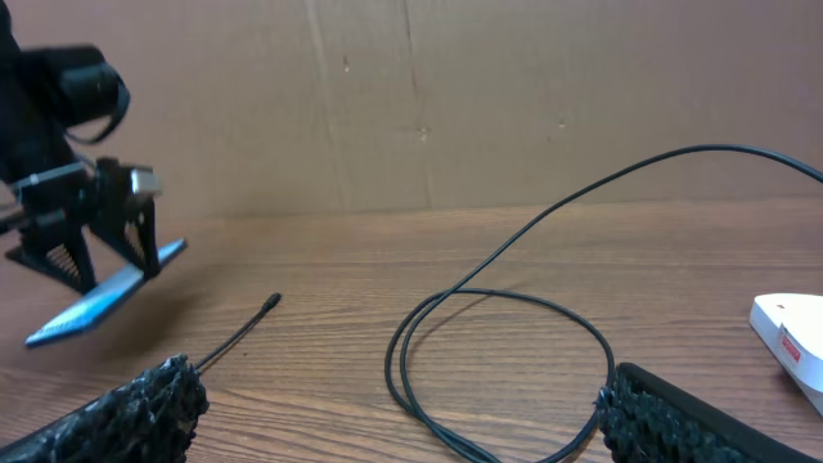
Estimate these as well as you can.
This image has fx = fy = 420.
fingertips to the white adapter along approach axis	18.3 cm
sideways alignment to the white adapter	right 28.0 cm
